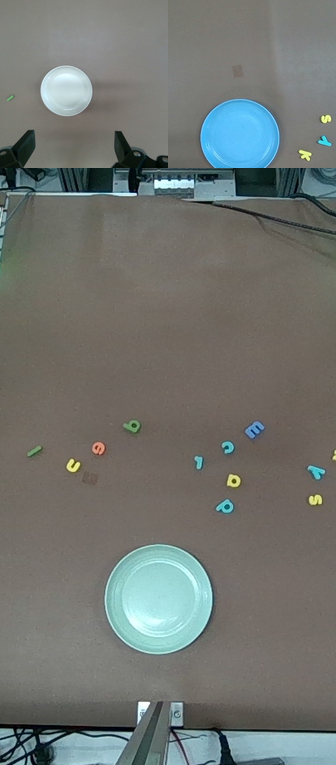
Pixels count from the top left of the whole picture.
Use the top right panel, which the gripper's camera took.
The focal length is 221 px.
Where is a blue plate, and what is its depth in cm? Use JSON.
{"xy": [240, 138], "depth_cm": 56.7}
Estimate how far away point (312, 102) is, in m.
0.566
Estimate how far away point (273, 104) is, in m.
0.567
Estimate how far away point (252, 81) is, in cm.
56.3
